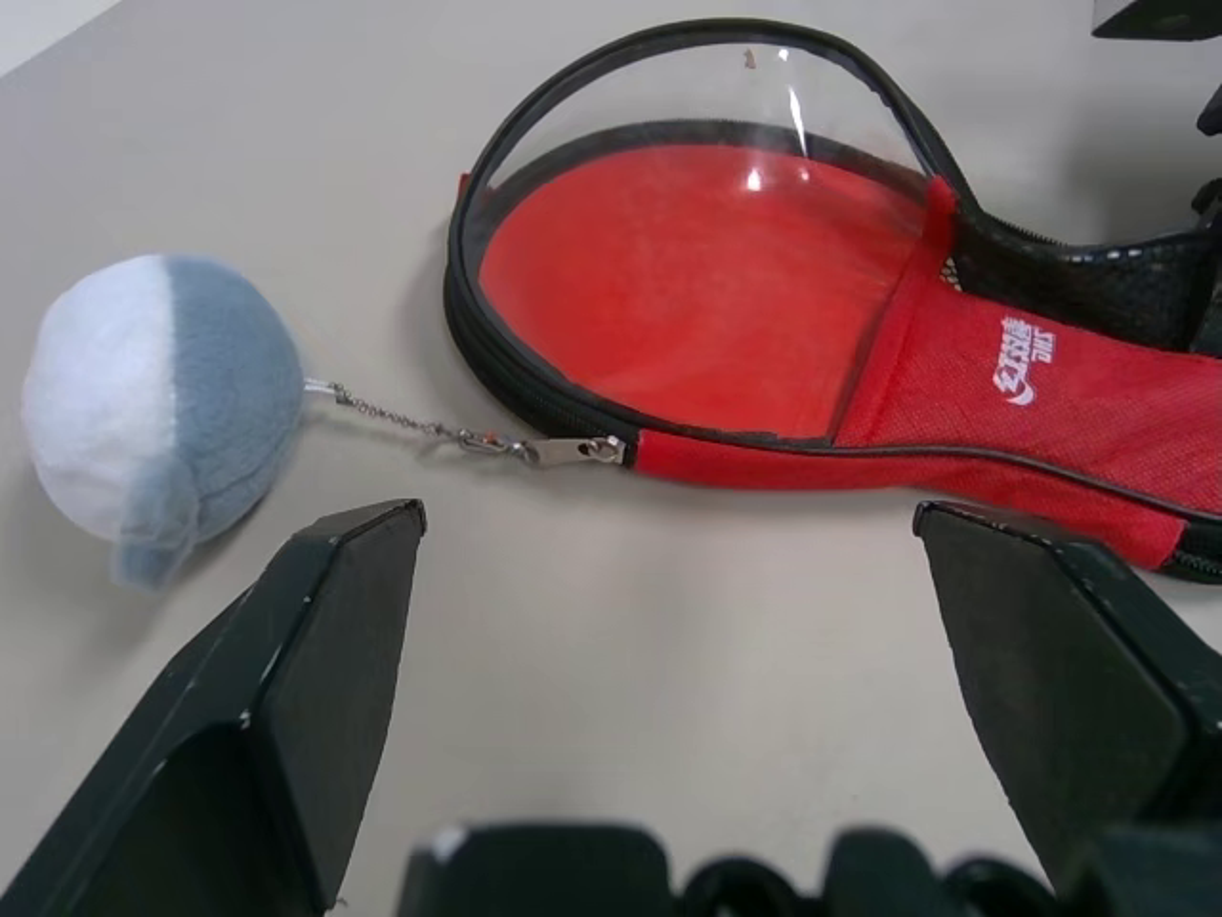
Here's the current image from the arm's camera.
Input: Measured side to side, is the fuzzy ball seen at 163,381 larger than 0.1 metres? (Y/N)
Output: N
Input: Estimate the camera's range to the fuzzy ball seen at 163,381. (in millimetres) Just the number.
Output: 159
